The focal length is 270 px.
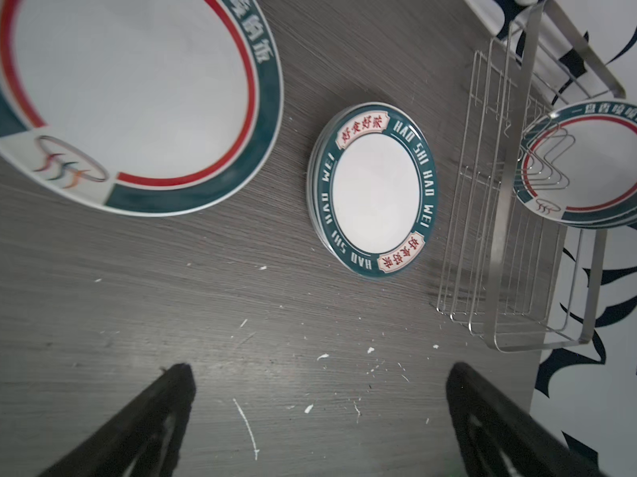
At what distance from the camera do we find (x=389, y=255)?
0.33 metres

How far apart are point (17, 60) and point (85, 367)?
21.5 cm

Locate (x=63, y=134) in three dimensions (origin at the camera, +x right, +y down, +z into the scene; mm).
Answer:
(-173, -66, 178)

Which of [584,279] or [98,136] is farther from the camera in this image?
[584,279]

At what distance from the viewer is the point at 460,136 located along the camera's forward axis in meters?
0.42

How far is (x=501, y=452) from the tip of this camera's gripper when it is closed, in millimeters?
54

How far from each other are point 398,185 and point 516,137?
140mm

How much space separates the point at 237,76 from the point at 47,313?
0.24 metres

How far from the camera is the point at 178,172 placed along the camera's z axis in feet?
0.70

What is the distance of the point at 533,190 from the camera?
1.476 feet

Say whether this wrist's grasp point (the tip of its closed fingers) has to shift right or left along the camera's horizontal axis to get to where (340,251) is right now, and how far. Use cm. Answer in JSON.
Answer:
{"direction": "right", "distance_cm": 2.5}

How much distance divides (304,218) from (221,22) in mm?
185

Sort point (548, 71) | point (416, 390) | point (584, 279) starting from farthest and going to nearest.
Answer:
1. point (584, 279)
2. point (548, 71)
3. point (416, 390)

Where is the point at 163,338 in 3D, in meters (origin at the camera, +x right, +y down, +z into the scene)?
(-0.145, 0.086, 0.252)

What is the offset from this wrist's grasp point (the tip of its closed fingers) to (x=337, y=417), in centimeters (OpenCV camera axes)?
(2.6, 17.1, 26.2)

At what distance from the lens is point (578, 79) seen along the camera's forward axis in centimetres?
51.6

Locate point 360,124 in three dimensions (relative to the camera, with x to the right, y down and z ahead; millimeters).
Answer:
(46, -117, 287)

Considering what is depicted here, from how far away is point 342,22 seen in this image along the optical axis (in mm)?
305

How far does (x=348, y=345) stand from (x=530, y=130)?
1.450 ft

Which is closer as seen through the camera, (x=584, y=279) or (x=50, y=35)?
(x=50, y=35)

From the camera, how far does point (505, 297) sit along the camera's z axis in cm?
52.8

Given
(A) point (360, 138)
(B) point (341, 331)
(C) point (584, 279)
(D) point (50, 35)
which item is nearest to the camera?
(D) point (50, 35)

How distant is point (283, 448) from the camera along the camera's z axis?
0.32 m

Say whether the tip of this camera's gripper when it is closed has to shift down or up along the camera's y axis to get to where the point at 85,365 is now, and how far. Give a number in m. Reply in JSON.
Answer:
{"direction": "down", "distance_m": 0.052}

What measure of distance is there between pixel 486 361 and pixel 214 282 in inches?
20.48

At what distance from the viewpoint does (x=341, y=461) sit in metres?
0.37

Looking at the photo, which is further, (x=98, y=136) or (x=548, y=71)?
(x=548, y=71)
